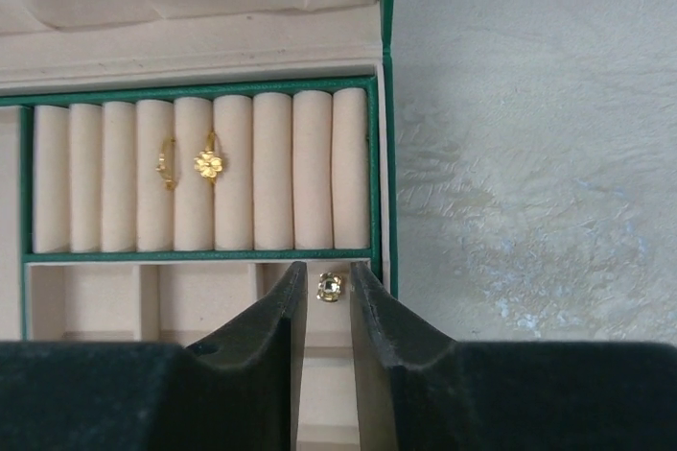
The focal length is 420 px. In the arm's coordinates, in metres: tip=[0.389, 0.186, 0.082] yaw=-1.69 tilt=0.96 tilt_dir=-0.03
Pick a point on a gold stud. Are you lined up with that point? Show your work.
Gold stud: pixel (331, 282)
Spot straight below the gripper: (330, 268)
Offset right in the picture: about -0.001 m
Offset up in the picture: about -0.006 m
Picture right, in the arm's axes = (cos(yaw), sin(yaw)) = (cos(-1.69), sin(-1.69)) = (-0.119, -0.993)
Picture up, in the arm's axes = (-sin(yaw), cos(yaw)) = (0.993, -0.119)
Move = offset right * picture right + offset up * picture up = -0.001 * (-0.119, -0.993) + (-0.006) * (0.993, -0.119) = (-0.006, 0.002) m
Target = tip + move = (0.389, 0.186) + (-0.006, 0.002) = (0.383, 0.188) m
Length of the move = sqrt((-0.006)^2 + 0.002^2) = 0.006 m
Lined up (within 0.02 m)? 0.006 < 0.02, so yes
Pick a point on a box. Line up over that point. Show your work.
Box: pixel (209, 48)
Spot straight below the gripper: (330, 268)
Offset right in the picture: about -0.048 m
Offset up in the picture: about 0.086 m
Picture right, in the arm's axes = (cos(yaw), sin(yaw)) = (cos(-1.69), sin(-1.69)) = (-0.119, -0.993)
Picture up, in the arm's axes = (-sin(yaw), cos(yaw)) = (0.993, -0.119)
Move = offset right * picture right + offset up * picture up = -0.048 * (-0.119, -0.993) + 0.086 * (0.993, -0.119) = (0.091, 0.037) m
Target = tip + move = (0.389, 0.186) + (0.091, 0.037) = (0.480, 0.223) m
Length of the move = sqrt(0.091^2 + 0.037^2) = 0.098 m
Already lined up (within 0.02 m)? 0.098 >= 0.02, so no
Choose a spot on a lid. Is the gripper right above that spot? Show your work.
Lid: pixel (11, 42)
Spot straight below the gripper: (330, 268)
Offset right in the picture: about -0.133 m
Offset up in the picture: about 0.093 m
Picture right, in the arm's axes = (cos(yaw), sin(yaw)) = (cos(-1.69), sin(-1.69)) = (-0.119, -0.993)
Picture up, in the arm's axes = (-sin(yaw), cos(yaw)) = (0.993, -0.119)
Move = offset right * picture right + offset up * picture up = -0.133 * (-0.119, -0.993) + 0.093 * (0.993, -0.119) = (0.108, 0.121) m
Target = tip + move = (0.389, 0.186) + (0.108, 0.121) = (0.497, 0.307) m
Length of the move = sqrt(0.108^2 + 0.121^2) = 0.162 m
Lined up (within 0.02 m)? 0.162 >= 0.02, so no
